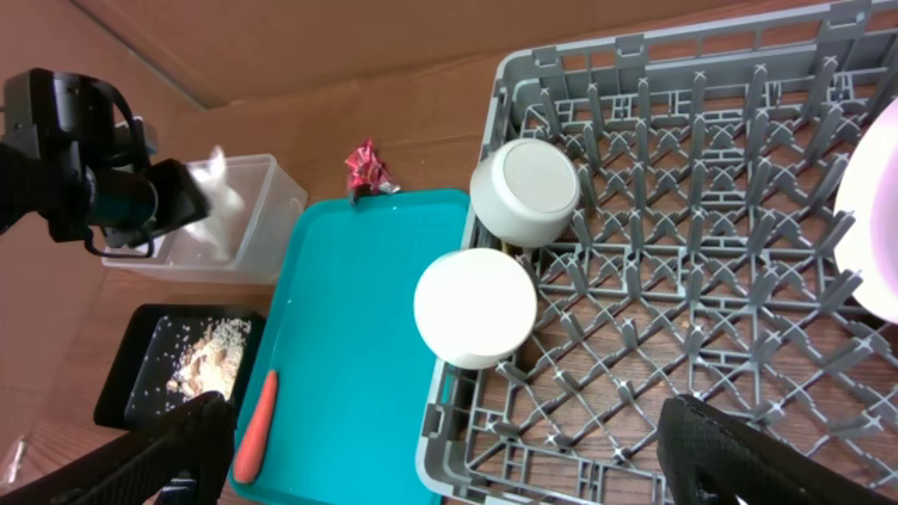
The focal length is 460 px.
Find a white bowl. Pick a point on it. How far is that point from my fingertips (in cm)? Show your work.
Where the fingertips would meet: pixel (443, 417), depth: about 9.5 cm
White bowl: pixel (525, 184), depth: about 44.9 cm
Forward = object depth - fingertip depth = 44.9 - 9.5 = 35.4 cm
Right of the fingertips: about 8.0 cm
Down from the fingertips: about -10.0 cm
Total distance = sqrt(forward^2 + right^2 + down^2) = sqrt(35.4^2 + 8.0^2 + (-10.0)^2) = 37.6 cm
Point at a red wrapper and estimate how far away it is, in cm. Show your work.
Location: (369, 181)
Opposite edges: (349, 184), (384, 164)
Apparent size = sqrt((384 - 349)^2 + (184 - 164)^2) = 40 px
True size: about 6.0 cm
Depth = focal length * true size / apparent size = 460 * 6.0 / 40 = 69.0 cm
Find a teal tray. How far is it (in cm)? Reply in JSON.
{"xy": [344, 349], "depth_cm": 58.7}
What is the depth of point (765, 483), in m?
0.065
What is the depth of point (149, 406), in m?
0.676
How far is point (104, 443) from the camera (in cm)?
69.2
